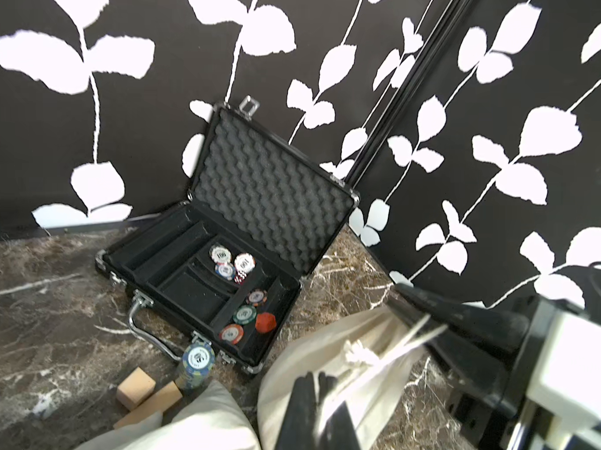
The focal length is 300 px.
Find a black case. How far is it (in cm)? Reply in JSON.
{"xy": [267, 205], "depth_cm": 57.8}
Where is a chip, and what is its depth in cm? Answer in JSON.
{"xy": [232, 333], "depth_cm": 47.5}
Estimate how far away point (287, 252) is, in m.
0.61
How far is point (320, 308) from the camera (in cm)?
62.9
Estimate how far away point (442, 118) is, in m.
0.76
